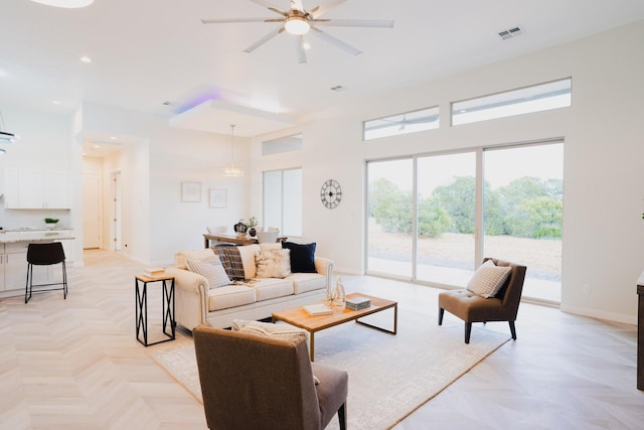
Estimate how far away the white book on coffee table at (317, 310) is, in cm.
329.3
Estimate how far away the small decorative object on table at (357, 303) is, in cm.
344.5
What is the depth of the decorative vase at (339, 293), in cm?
360.9
